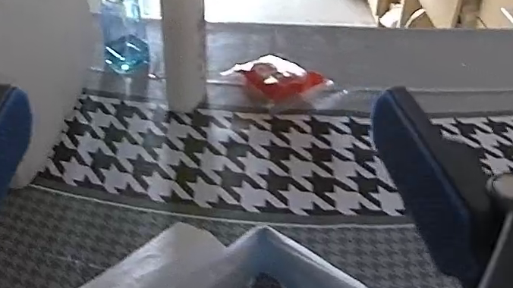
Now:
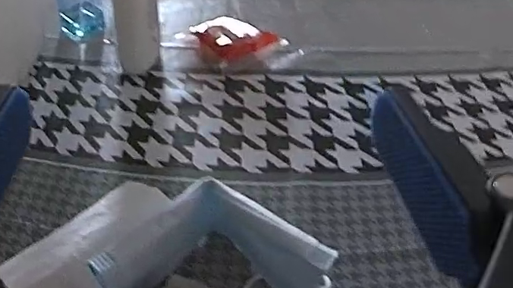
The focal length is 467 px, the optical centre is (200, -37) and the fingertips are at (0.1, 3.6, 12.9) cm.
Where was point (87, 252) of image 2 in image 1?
out of view
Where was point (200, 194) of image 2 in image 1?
[254, 241]
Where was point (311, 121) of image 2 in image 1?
[355, 163]
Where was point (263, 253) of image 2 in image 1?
out of view
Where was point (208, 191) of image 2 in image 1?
[262, 238]
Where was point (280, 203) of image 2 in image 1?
[326, 245]
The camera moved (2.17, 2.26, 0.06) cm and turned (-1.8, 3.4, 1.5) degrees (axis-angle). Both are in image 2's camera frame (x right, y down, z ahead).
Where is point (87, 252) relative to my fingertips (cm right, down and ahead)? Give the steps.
Match in image 1: out of view, so can't triangulate
Depth ≈ 22.4 cm
Right of the camera ≈ -6.4 cm
Down from the camera ≈ 16.6 cm
Offset = (right, down, depth) - fingertips = (-6.4, 16.6, 22.4) - (0.1, 3.6, 12.9) = (-6.5, 13.0, 9.5) cm
Between the fingers? no
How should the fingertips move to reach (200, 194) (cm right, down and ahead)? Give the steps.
Match in image 1: (254, 241)
Lens distortion: too large to triangulate
Depth ≈ 24.0 cm
Right of the camera ≈ 0.0 cm
Down from the camera ≈ 13.0 cm
Offset = (right, down, depth) - fingertips = (0.0, 13.0, 24.0) - (0.1, 3.6, 12.9) = (-0.1, 9.4, 11.1) cm
Between the fingers? no
